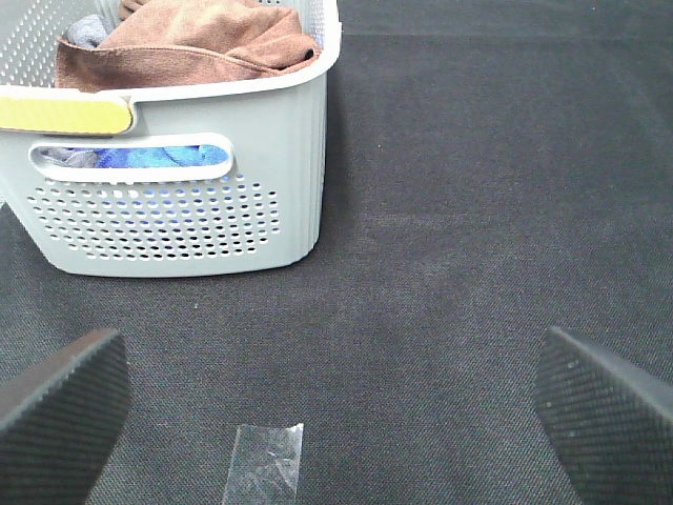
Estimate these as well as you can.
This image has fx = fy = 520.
Does moving the towel @ [176, 42] to the image centre require increasing its x-coordinate?
yes

If the goal is to get the towel @ [176, 42] farther from the photo's vertical midline, should I tap its left or right side?
right

